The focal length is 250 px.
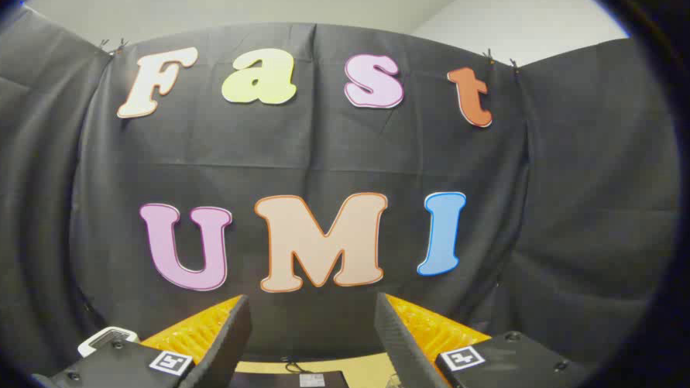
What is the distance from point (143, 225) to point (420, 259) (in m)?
0.841

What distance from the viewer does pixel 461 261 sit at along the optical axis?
773 millimetres

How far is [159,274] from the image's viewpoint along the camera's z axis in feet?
1.845

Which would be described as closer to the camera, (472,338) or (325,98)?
(472,338)

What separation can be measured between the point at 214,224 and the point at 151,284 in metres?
0.325

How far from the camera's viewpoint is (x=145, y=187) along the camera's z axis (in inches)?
22.34

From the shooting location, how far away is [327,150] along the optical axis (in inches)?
27.09

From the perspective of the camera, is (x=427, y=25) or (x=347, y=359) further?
(x=427, y=25)

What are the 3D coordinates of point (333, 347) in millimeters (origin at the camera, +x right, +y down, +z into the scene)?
(-22, 550, 658)

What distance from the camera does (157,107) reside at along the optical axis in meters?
0.584

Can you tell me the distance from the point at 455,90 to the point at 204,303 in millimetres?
1165

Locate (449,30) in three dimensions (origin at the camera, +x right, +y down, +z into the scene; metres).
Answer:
(0.851, -1.429, 1.428)

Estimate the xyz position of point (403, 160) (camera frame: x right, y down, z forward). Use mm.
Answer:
(177, -113, 739)

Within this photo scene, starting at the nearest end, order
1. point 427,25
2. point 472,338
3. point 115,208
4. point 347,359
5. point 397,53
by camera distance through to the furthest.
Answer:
point 472,338 < point 115,208 < point 347,359 < point 397,53 < point 427,25

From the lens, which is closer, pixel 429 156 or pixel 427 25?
pixel 429 156

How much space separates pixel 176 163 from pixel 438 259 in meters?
0.851

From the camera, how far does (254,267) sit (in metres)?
0.621

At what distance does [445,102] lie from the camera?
2.606ft

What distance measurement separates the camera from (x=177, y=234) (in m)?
0.583

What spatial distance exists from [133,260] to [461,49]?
152.9 centimetres

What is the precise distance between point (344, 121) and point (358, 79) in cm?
18.3

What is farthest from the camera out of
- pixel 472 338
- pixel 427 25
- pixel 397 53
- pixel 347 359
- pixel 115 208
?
pixel 427 25

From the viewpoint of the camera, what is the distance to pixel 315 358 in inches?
25.37
